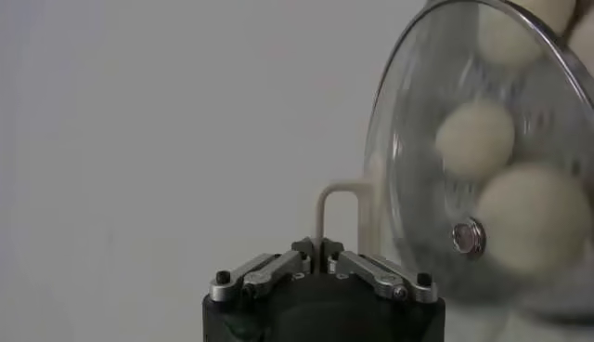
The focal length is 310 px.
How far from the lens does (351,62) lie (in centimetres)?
55.9

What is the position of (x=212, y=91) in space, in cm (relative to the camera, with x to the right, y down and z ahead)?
(-15.3, -14.2, 53.8)

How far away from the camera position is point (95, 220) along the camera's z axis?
0.524 meters

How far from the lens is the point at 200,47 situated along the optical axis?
0.535m

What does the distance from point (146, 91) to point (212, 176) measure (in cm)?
18.7

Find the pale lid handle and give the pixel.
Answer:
[320, 212]

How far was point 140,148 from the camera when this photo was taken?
0.530 meters

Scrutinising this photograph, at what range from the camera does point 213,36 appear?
0.536 meters

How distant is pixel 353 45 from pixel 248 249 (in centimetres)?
41.5

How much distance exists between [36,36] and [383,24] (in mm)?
619

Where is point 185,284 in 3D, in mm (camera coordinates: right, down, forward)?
(-197, 195, 528)

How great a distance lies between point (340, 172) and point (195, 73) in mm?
311

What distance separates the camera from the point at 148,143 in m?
0.531

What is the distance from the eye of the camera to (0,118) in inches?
20.68

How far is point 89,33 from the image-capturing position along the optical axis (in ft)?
1.747
